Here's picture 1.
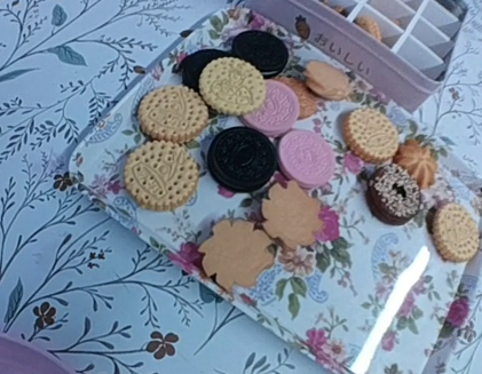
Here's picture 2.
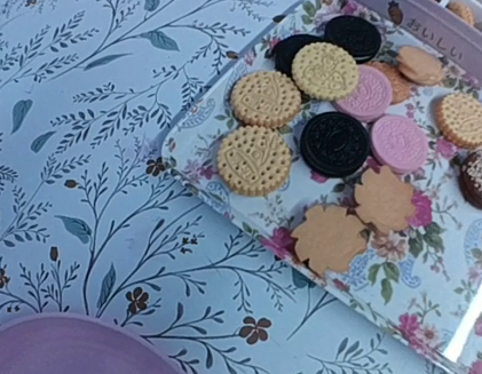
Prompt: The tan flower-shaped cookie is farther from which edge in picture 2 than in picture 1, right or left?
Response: left

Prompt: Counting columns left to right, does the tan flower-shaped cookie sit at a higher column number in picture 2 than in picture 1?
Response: yes

